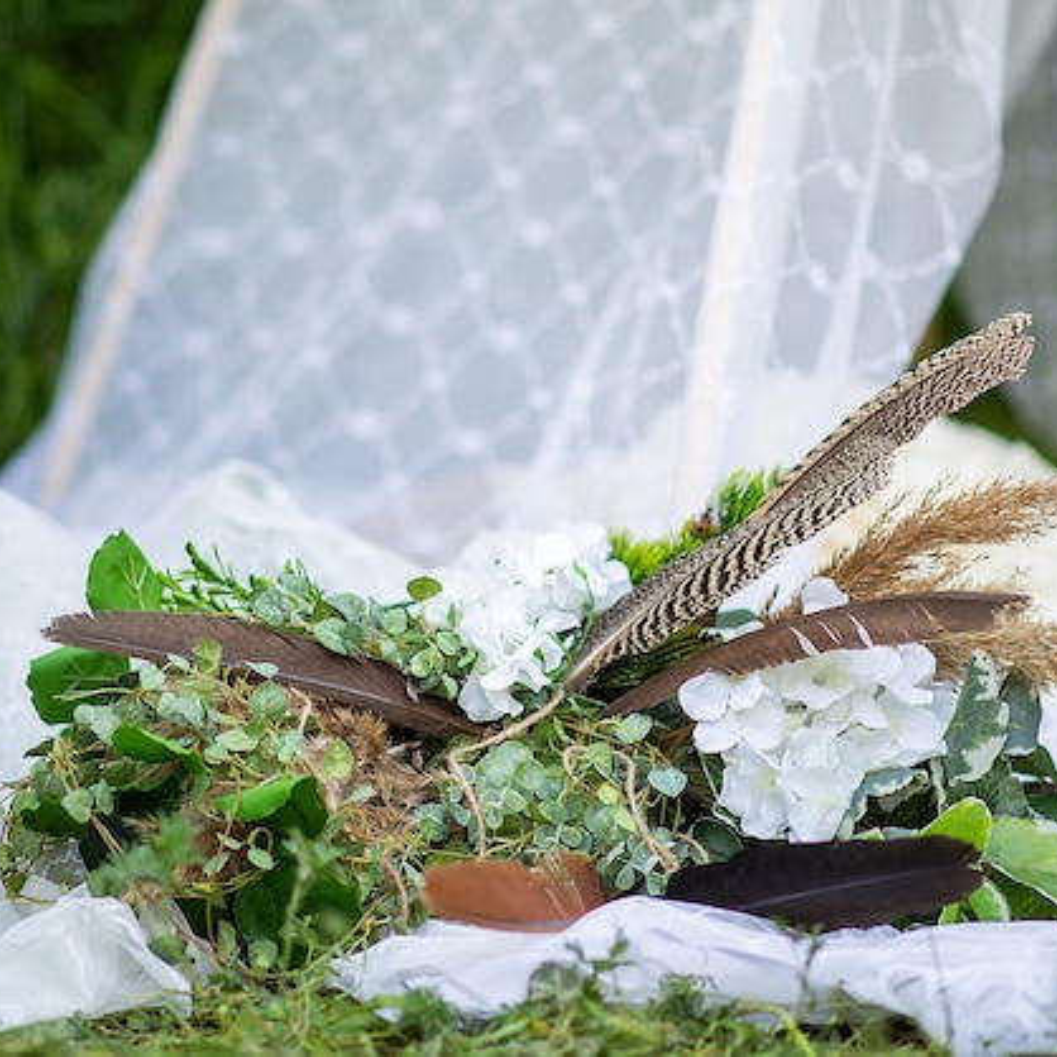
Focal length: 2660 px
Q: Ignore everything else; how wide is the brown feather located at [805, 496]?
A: 0.03 m
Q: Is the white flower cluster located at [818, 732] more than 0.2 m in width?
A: nope
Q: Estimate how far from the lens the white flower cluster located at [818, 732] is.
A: 1.21 m
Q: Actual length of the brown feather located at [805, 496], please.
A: 0.27 m
